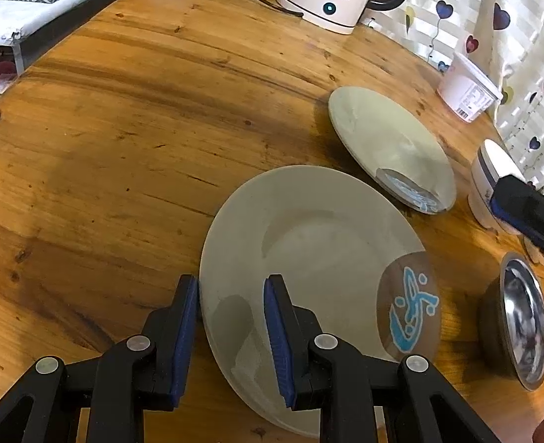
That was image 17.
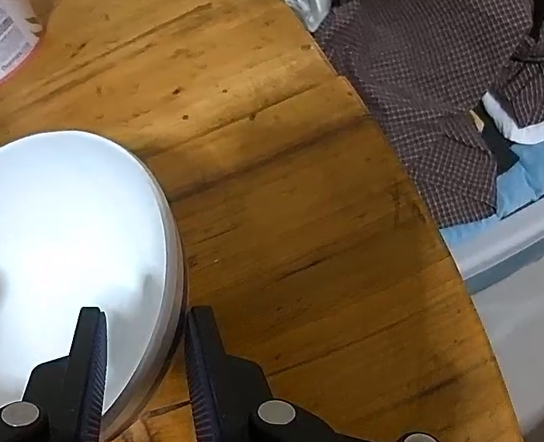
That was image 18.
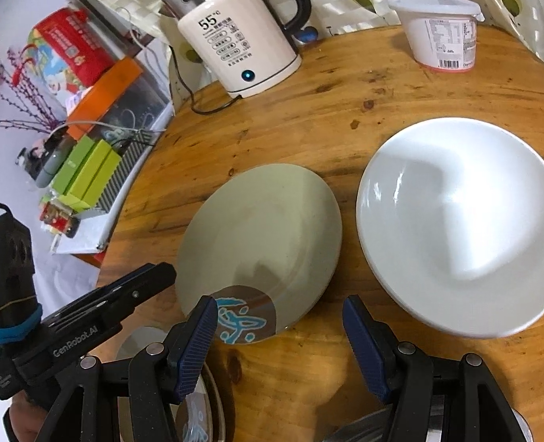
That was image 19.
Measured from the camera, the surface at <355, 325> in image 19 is 9.2 centimetres away.
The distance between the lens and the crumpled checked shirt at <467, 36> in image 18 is 47.8 centimetres.
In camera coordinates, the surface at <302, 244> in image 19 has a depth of 16.7 centimetres.
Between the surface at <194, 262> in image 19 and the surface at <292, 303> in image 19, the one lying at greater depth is the surface at <194, 262> in image 19.
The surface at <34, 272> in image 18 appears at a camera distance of 15.4 centimetres.
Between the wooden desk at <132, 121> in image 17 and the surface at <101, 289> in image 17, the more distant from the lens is the wooden desk at <132, 121> in image 17.
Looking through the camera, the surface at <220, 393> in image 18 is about 8.9 centimetres away.
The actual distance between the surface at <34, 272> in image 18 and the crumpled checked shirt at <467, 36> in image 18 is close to 50.0 centimetres.
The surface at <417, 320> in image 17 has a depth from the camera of 16.2 centimetres.
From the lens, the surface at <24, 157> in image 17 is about 13.8 centimetres away.
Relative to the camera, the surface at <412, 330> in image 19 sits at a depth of 11.4 centimetres.
